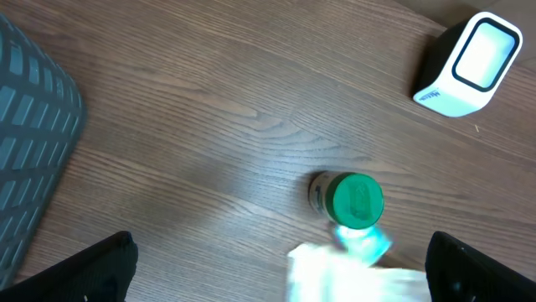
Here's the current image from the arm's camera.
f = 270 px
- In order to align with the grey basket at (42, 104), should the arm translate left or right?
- Left.
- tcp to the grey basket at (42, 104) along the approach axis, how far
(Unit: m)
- 0.146m.
